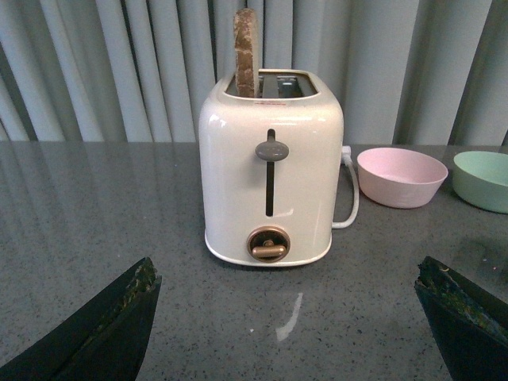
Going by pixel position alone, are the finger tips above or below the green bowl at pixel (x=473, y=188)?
Below.
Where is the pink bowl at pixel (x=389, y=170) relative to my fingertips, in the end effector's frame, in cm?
Right 20.1 centimetres; down 14.1 centimetres; forward 36.3 centimetres.
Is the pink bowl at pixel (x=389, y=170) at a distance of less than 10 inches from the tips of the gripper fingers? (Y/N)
N.
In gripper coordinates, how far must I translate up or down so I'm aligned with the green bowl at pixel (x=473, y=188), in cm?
Down 12.7 centimetres.
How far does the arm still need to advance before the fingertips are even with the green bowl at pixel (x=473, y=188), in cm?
27.9 centimetres.
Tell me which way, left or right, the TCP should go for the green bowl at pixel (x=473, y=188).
Right.
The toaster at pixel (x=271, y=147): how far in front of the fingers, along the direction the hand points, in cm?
13.3 centimetres.
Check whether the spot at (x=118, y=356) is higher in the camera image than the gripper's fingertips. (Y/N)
N.
